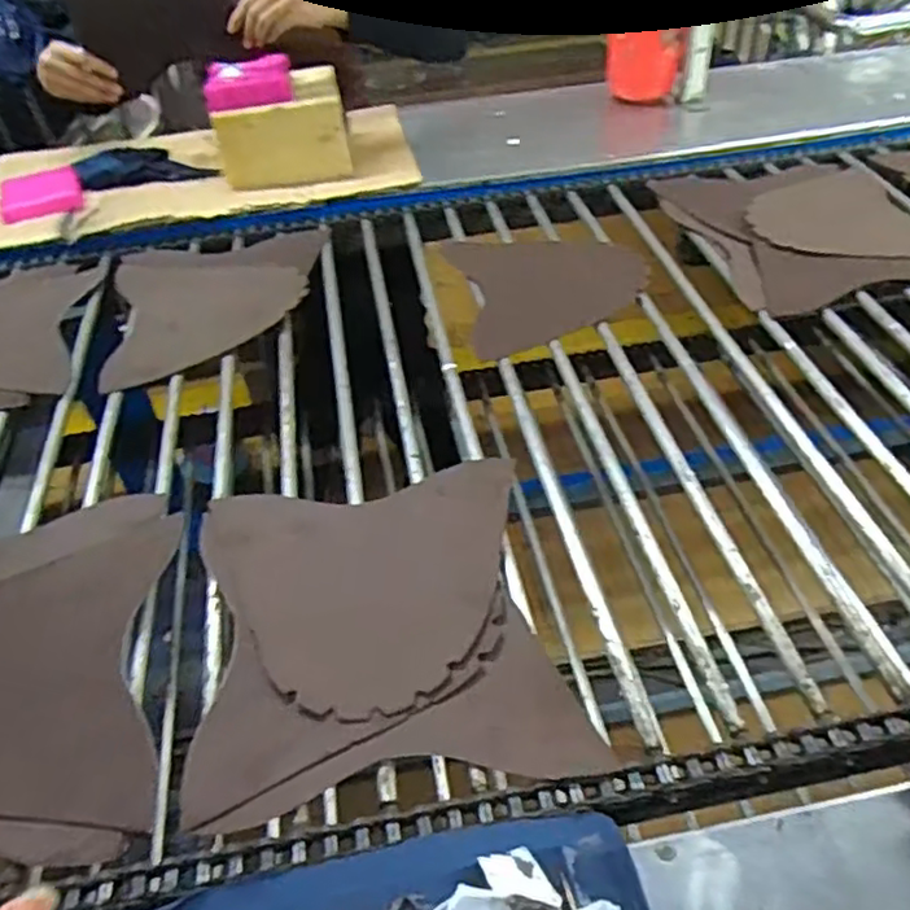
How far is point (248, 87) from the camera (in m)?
1.05
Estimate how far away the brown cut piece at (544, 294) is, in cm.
93.1
